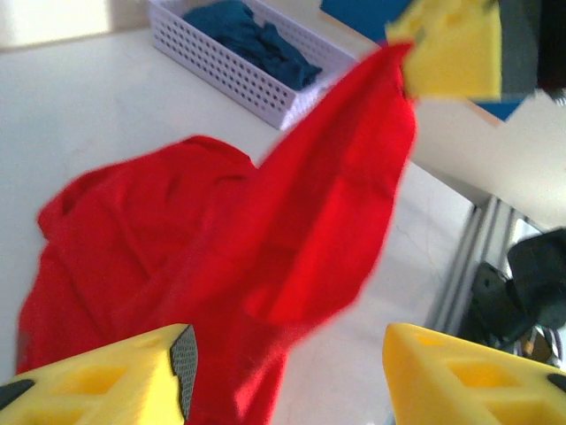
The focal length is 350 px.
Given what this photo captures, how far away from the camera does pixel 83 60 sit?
22.00 inches

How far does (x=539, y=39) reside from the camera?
0.146 m

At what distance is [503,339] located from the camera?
0.423 m

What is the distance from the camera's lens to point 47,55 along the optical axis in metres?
0.539

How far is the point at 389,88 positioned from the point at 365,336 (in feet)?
1.060

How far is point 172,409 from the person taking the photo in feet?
0.257

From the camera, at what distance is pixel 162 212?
0.388 meters

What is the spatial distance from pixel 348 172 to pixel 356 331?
299 millimetres

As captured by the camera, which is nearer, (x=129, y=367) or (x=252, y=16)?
(x=129, y=367)

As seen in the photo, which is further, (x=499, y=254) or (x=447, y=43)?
(x=499, y=254)

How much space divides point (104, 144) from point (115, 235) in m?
0.176

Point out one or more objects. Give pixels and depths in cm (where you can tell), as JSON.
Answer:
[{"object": "loose red t-shirt", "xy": [222, 238]}, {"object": "basket", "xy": [229, 75], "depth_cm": 58.8}]

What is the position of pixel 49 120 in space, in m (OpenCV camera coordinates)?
(-0.310, -0.120, 0.454)

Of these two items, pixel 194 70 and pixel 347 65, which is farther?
pixel 347 65

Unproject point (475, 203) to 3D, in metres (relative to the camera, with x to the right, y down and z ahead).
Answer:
(0.391, -0.018, 0.704)

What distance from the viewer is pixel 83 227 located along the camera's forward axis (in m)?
0.334

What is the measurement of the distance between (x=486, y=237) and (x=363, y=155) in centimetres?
54.9

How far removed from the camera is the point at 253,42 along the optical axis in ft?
2.229
